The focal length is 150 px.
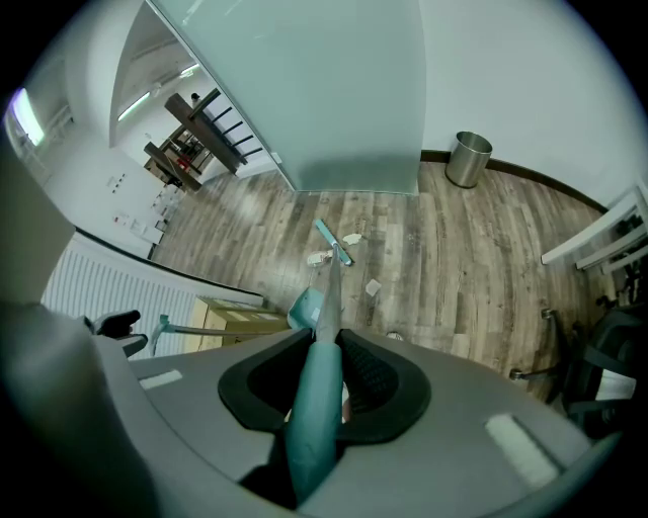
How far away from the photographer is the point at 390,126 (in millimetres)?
523

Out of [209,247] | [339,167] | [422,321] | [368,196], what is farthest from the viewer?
[209,247]

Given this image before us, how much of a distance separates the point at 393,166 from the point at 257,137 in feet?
2.696

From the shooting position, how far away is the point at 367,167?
785 millimetres

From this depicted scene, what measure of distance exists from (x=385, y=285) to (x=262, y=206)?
3.898 ft

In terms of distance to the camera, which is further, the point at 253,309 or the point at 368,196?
the point at 368,196

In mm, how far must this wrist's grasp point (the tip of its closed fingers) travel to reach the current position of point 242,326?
531

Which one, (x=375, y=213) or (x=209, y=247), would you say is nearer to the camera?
(x=375, y=213)

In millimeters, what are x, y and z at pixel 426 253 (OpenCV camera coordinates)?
(525, -10, 715)

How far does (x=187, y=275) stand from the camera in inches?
20.48

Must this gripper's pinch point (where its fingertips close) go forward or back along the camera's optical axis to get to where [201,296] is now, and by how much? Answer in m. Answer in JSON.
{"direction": "forward", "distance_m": 0.441}

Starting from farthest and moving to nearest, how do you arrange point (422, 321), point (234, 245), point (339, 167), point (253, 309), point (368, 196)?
point (234, 245)
point (368, 196)
point (339, 167)
point (253, 309)
point (422, 321)

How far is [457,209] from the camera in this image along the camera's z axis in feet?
2.386

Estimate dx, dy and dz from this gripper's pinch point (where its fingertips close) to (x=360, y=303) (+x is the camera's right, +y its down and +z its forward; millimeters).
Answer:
(181, 189, 634)

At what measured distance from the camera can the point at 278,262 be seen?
995mm

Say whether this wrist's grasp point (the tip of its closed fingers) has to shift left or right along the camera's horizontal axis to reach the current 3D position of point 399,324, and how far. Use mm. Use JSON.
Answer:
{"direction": "right", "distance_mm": 352}

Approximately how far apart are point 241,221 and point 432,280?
5.113ft

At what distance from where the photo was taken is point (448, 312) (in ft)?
1.918

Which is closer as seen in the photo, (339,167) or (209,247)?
(339,167)

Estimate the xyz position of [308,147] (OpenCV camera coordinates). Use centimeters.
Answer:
(-10.5, -62.0, 76.0)

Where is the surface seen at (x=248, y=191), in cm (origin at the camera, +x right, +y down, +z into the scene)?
(-84.9, -69.4, 147.8)

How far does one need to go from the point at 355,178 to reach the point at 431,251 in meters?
0.621

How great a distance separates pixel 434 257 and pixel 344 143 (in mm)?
753

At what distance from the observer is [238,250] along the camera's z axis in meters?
1.185

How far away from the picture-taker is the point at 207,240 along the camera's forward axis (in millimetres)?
1443

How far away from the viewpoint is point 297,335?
9.0 cm

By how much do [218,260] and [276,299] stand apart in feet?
2.663
